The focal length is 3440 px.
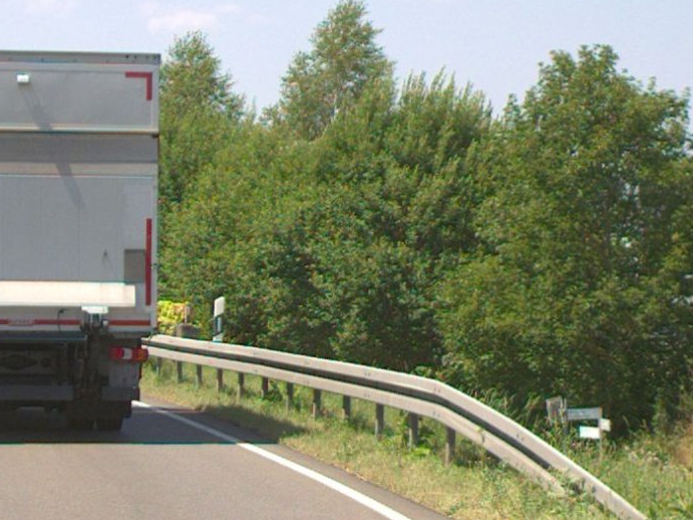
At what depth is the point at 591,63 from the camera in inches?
2715

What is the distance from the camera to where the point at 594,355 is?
70424mm

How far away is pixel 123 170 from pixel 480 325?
3851 centimetres

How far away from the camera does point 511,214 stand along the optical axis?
7067cm

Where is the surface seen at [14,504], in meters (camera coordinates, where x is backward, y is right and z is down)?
(-23.72, -2.30, 1.68)

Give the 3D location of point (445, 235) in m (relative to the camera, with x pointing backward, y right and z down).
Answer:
(-75.55, 2.17, -0.54)

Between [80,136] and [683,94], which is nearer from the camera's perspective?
[80,136]

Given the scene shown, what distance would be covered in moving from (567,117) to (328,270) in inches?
407

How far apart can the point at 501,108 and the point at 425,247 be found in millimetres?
3823

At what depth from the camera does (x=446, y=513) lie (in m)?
23.6

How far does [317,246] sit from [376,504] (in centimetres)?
5336

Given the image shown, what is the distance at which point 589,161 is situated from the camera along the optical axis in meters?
67.4

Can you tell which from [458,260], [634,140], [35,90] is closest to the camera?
[35,90]

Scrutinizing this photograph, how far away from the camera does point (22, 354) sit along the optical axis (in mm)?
34724

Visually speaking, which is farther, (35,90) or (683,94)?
(683,94)

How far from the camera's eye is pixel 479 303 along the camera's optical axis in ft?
229

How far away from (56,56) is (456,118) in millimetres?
47031

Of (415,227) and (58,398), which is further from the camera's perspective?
(415,227)

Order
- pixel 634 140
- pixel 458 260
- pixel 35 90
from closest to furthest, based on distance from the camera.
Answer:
1. pixel 35 90
2. pixel 634 140
3. pixel 458 260

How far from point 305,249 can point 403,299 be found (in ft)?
9.76

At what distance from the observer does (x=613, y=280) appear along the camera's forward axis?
67324mm

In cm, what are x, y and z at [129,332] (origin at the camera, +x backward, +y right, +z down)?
(-3094, -196, 65)

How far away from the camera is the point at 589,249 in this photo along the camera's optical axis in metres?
67.3
